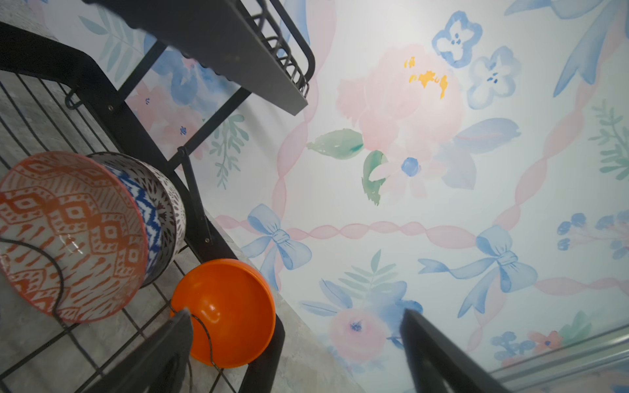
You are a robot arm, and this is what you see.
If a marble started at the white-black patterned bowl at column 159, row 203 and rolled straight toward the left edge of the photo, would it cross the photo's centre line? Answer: no
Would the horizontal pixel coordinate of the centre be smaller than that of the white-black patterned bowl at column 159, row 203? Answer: no
